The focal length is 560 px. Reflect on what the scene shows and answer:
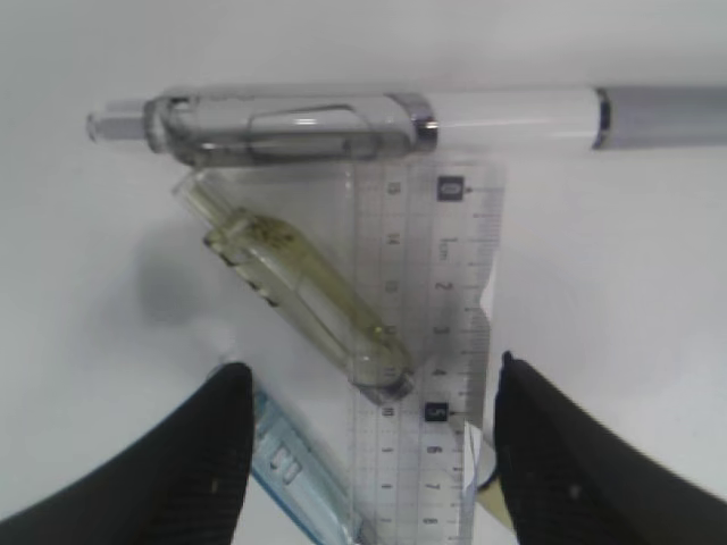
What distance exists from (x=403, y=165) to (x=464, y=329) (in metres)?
0.04

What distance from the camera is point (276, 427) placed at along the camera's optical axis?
13.1cm

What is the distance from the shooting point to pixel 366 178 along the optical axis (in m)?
0.11

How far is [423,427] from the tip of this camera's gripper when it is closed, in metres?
0.01

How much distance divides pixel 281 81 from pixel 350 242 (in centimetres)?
3.5

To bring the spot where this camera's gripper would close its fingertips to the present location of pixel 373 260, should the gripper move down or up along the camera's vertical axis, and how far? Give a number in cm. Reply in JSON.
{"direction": "up", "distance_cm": 3.0}

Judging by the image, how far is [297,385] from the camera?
5.13 inches

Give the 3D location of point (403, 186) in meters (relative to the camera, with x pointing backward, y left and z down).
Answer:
(-0.113, -0.008, -0.014)

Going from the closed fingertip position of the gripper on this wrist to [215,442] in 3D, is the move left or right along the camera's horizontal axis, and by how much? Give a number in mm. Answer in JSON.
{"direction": "left", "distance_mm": 27}

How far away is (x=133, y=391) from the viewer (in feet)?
0.43

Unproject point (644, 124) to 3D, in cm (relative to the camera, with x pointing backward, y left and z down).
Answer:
(-10.6, -5.3, -2.4)

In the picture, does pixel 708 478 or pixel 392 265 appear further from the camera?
pixel 708 478

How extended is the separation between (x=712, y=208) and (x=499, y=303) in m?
0.05

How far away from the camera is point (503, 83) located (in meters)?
0.11

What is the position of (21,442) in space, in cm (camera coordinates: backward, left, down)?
(-13.5, 8.2, 4.5)

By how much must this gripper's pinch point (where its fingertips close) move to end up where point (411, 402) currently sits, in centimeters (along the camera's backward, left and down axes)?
(-0.4, -0.8, 0.1)

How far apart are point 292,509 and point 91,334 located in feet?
0.21

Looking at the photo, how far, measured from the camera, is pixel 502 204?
115 mm

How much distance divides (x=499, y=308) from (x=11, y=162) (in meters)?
0.10

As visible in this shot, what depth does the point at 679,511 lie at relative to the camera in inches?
2.66

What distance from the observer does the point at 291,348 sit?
4.99 inches

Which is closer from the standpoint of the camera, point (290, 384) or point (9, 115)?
point (9, 115)

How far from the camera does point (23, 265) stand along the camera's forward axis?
119 mm

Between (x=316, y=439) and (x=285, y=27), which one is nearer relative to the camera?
(x=285, y=27)

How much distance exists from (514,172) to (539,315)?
0.111 ft
